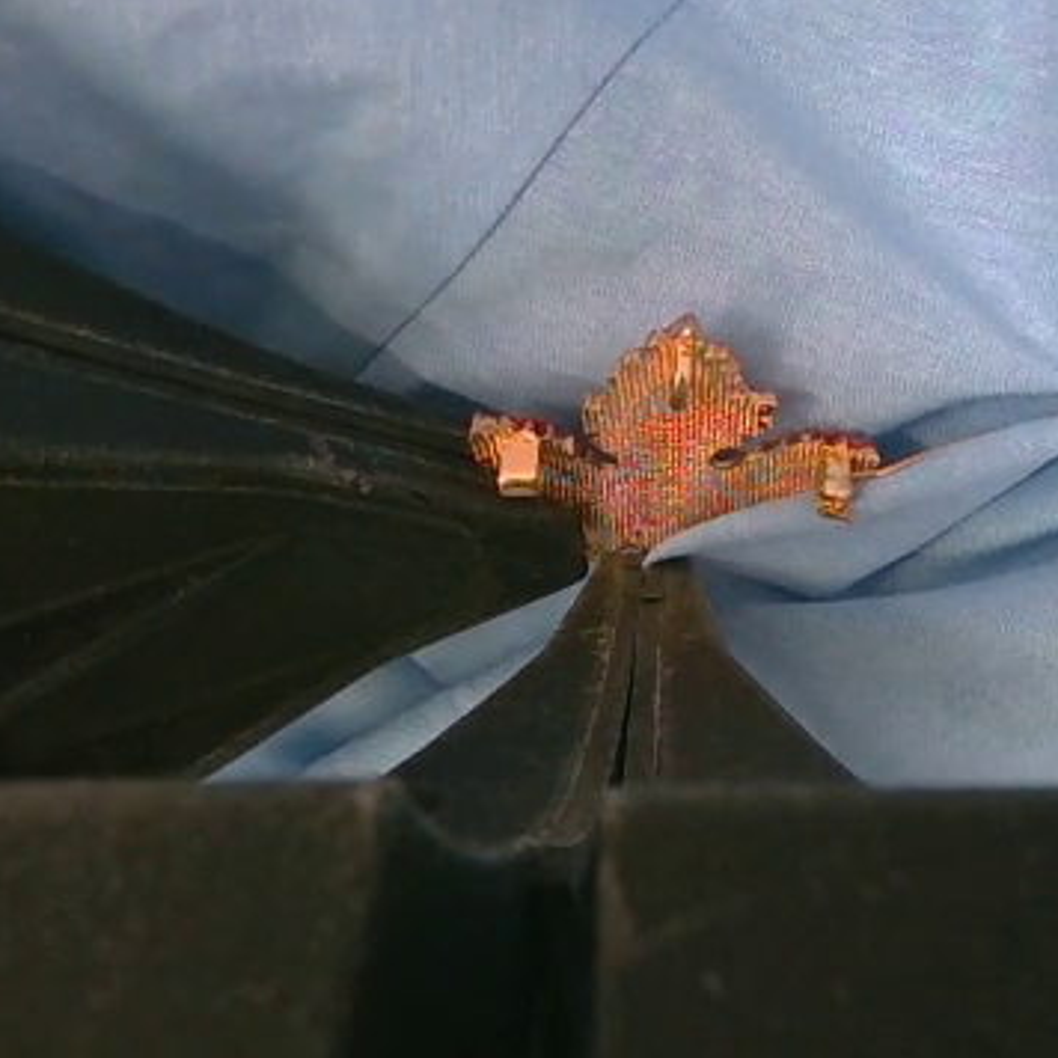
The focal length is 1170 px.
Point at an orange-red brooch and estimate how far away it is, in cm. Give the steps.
Position in the image: (676, 447)
Endpoints: (657, 330), (686, 527)
Apparent size = √((686 - 657)² + (527 - 330)²) = 199 px
True size ≈ 2.3 cm
Depth = focal length · true size / apparent size = 1170 · 2.3 / 199 = 13.5 cm
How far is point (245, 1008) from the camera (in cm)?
3.0
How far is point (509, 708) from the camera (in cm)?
9.4
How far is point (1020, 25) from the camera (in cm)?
11.6
